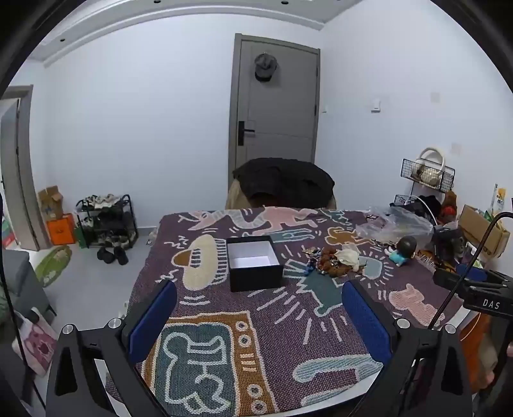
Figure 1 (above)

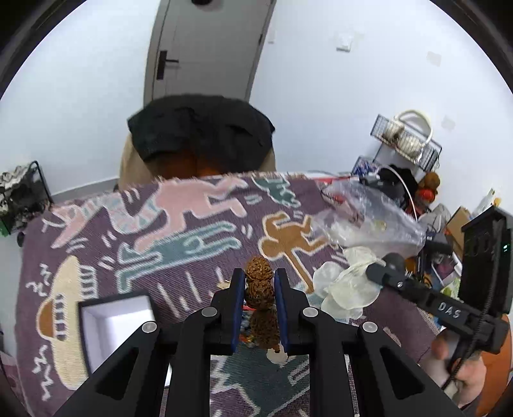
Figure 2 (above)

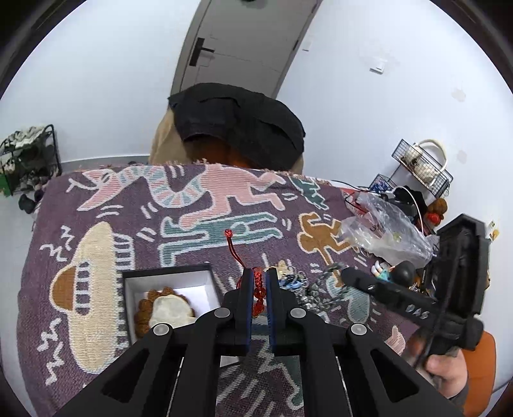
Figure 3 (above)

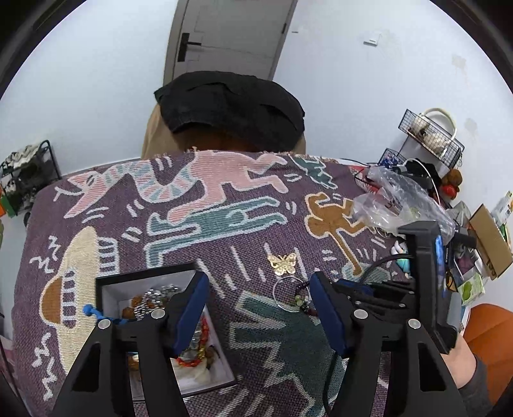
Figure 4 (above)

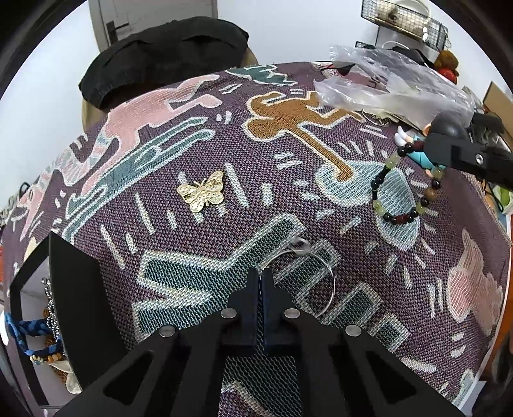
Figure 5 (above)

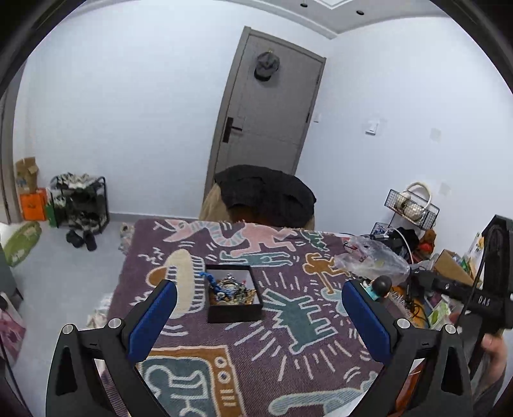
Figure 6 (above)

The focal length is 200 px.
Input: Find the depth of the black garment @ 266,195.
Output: 34.9 in
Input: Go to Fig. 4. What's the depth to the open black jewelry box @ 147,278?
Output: 6.3 in
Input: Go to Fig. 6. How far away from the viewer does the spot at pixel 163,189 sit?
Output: 66.8 in
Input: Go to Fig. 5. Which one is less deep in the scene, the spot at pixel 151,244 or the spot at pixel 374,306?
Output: the spot at pixel 374,306
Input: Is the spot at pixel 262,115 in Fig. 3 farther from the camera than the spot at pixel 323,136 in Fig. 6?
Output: no
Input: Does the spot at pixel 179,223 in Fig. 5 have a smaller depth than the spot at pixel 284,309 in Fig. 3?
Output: no
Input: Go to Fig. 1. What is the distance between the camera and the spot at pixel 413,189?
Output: 32.6 in
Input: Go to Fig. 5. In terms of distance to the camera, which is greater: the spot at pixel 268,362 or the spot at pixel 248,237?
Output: the spot at pixel 248,237
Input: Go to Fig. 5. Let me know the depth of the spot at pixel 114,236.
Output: 5.6 in
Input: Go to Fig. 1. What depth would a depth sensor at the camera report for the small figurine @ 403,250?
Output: 16.8 in
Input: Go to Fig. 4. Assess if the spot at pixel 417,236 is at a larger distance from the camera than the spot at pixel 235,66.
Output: no
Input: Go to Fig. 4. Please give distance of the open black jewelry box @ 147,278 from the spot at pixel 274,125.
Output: 21.0 in
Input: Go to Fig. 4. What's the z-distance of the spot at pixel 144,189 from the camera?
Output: 11.6 in
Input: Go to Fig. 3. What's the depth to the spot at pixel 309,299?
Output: 11.5 in
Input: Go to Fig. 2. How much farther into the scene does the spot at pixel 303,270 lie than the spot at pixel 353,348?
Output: 10.8 in
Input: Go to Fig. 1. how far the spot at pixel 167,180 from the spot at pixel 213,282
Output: 64.0 in
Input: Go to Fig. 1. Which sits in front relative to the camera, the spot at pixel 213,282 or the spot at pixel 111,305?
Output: the spot at pixel 213,282
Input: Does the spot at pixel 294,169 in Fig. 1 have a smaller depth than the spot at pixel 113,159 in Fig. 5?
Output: no
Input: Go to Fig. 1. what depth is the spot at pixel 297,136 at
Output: 71.3 in
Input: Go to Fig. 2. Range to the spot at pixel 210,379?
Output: 7.1 in
